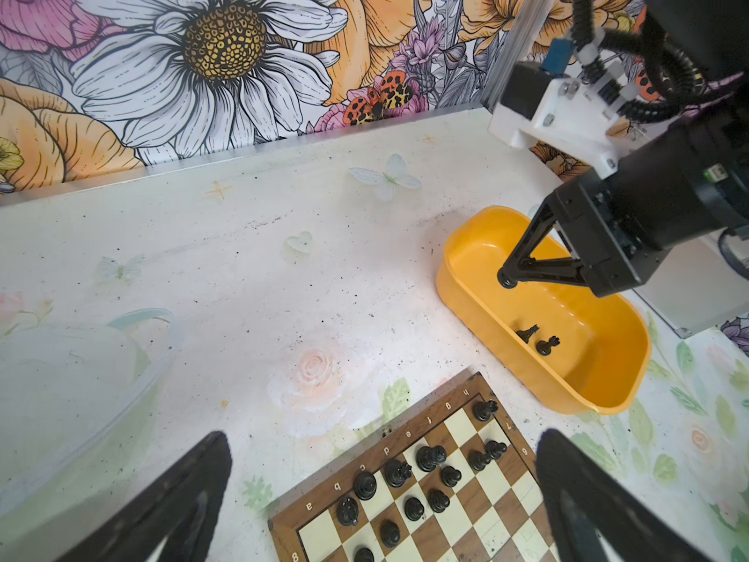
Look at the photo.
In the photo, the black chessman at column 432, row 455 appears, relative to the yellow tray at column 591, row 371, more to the left.
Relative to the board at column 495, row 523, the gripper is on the left.
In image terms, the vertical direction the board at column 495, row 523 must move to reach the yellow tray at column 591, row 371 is up.
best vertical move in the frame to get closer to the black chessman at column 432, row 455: down
